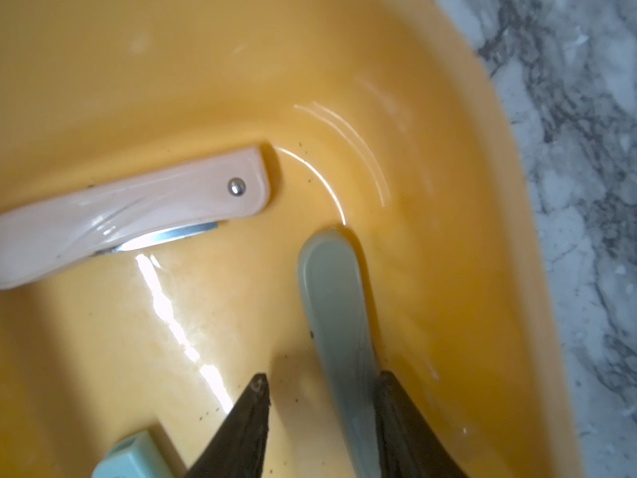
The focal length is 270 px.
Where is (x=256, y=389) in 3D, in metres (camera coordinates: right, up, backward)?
(-0.020, -0.044, -0.083)

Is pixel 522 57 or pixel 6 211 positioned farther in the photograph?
pixel 522 57

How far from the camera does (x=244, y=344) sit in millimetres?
103

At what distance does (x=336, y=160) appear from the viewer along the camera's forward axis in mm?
100

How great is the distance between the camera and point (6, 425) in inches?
3.51

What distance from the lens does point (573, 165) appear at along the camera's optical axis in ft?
0.366

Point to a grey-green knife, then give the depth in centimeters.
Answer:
(334, 306), 9.8 centimeters

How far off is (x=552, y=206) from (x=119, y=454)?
0.629 ft

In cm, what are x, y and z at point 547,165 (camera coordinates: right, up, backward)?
(9.3, 2.8, -11.0)

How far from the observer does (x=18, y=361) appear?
92 millimetres

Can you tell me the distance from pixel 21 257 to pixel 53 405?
0.053 meters

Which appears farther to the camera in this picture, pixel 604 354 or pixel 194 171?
pixel 604 354

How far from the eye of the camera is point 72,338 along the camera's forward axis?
0.096 metres

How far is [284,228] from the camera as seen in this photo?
0.331 ft

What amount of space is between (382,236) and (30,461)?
5.76 inches

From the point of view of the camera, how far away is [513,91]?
10.6 cm

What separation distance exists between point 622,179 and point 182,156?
0.581 feet

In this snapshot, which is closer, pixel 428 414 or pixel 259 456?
pixel 259 456

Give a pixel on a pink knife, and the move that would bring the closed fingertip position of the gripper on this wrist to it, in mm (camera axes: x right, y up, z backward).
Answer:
(116, 215), offset (-66, 57, 7)
